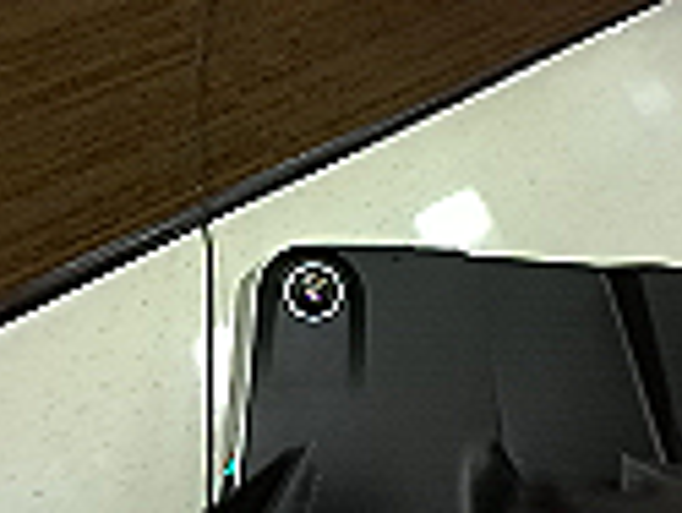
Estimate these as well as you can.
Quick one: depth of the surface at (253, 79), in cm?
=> 81.9cm.
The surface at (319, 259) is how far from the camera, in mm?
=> 475mm.
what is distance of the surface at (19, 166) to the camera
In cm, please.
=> 73.1cm.
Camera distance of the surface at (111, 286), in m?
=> 0.701m.
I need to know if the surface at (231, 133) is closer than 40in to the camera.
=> Yes.
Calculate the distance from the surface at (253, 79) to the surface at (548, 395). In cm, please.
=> 65.2cm.
